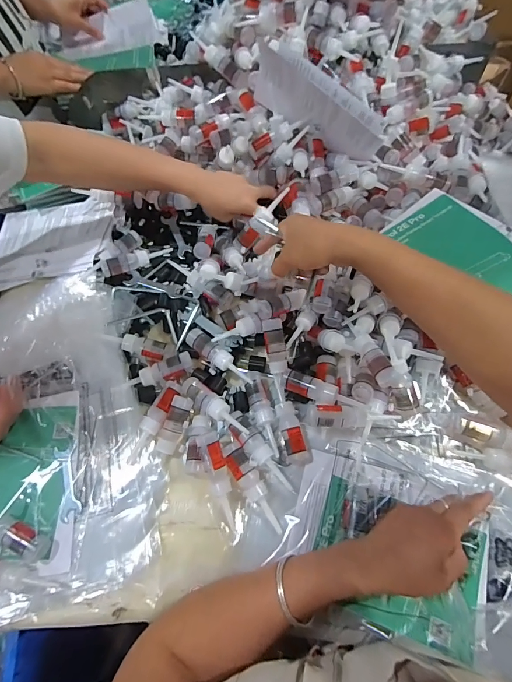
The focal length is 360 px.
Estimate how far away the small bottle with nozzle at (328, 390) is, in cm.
44.0
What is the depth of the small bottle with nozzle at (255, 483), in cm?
42.1
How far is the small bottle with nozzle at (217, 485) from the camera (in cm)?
42.0
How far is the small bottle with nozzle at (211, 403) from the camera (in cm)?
44.7
